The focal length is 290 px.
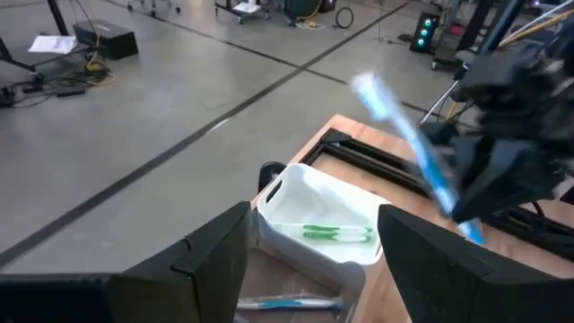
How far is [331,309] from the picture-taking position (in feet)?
1.366

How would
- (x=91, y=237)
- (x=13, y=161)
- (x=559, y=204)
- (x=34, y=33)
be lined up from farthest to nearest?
(x=34, y=33)
(x=13, y=161)
(x=91, y=237)
(x=559, y=204)

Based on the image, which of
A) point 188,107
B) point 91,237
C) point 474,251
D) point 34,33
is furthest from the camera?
point 34,33

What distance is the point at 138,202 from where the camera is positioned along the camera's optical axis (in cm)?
153.2

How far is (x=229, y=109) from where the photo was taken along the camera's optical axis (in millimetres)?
2287

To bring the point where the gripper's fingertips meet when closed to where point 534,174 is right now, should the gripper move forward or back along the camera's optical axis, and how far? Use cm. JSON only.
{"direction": "forward", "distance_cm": 11.7}

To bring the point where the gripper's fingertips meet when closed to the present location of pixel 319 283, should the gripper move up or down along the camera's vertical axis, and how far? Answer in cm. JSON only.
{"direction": "down", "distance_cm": 16.4}

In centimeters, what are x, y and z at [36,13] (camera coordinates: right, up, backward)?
(-283.3, 169.3, -321.7)

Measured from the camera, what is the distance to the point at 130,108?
216.6 cm

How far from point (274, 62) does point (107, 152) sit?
189.2cm

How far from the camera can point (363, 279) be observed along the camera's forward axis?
39.1 cm

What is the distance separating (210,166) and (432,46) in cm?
314.4

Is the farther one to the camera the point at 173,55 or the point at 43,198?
the point at 173,55

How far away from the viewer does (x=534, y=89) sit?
0.749ft

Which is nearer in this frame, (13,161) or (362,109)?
(13,161)

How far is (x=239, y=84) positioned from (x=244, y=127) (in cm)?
68.0

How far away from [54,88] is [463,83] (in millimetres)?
2833

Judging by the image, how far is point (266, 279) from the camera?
1.451 ft

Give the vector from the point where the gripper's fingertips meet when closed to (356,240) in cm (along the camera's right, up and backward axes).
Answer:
(10.6, -11.2, -39.4)

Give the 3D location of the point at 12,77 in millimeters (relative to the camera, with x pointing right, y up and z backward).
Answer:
(-2157, 682, -2234)

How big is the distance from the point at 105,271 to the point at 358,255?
121.7 centimetres

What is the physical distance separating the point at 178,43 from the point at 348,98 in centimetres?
197.9

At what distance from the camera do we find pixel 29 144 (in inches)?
69.07

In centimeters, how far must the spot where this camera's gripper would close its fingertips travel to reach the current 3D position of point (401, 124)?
13.2

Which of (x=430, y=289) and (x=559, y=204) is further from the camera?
(x=559, y=204)

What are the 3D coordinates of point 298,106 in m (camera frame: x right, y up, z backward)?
(0.071, 0.495, -2.439)

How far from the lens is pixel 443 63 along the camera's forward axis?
327.1cm
